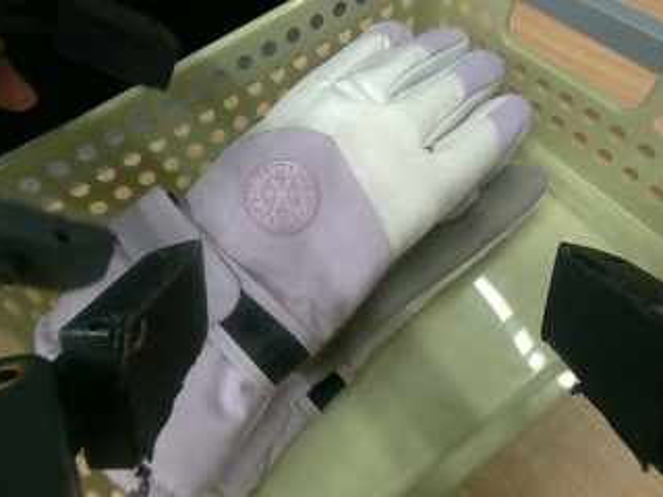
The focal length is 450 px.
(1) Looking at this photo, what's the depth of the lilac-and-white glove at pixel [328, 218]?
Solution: about 17.5 cm
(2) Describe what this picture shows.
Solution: A pair of lilac and white gloves lies in a pale green plastic basket with holes in its sides, with black gripper parts visible around the edges.
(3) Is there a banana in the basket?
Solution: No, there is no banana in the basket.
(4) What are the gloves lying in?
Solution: A pale green plastic basket
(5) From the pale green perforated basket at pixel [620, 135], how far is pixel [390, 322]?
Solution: about 14.0 cm
